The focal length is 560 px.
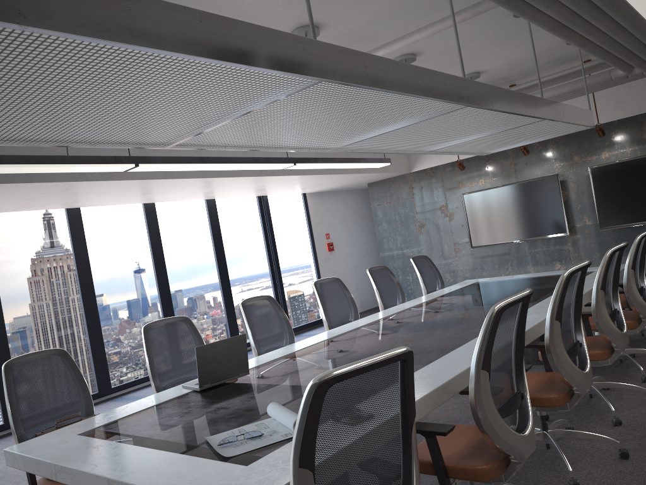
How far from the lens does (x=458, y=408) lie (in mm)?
4583

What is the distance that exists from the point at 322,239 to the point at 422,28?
6.51 metres

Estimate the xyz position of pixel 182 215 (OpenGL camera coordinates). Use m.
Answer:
(-2.19, 0.42, -8.70)

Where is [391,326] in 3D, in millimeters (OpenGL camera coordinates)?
(569, -695, -4652)

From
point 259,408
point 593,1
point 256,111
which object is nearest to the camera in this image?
point 259,408

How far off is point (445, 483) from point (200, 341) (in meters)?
2.44

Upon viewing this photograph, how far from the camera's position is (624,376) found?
4.65 meters

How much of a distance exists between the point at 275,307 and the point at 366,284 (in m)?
7.01

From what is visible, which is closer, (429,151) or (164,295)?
(429,151)

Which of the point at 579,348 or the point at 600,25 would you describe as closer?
the point at 579,348

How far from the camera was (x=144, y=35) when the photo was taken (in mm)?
1952

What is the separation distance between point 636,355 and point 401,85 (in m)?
3.67

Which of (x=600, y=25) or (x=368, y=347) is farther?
(x=600, y=25)

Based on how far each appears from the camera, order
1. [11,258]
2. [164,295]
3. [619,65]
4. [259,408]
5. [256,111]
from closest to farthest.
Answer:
[259,408], [256,111], [619,65], [11,258], [164,295]

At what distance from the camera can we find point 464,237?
9.74m

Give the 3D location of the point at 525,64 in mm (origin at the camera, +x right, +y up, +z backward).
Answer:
(2621, 2302, -7252)

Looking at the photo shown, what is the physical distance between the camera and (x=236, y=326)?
9.20m

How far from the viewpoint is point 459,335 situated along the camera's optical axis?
3777 mm

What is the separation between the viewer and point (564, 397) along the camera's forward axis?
10.3 ft

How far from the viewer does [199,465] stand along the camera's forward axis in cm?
217

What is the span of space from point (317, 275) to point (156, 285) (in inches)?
138

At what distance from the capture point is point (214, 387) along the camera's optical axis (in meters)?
3.53

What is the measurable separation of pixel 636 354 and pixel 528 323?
7.10 ft
